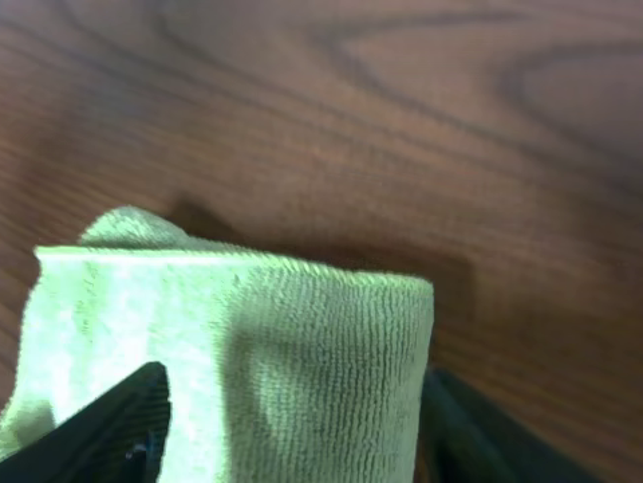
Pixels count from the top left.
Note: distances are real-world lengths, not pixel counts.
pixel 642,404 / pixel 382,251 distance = 0.10 m
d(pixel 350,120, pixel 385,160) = 0.03 m
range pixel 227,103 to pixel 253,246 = 0.08 m
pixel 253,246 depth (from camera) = 0.19 m
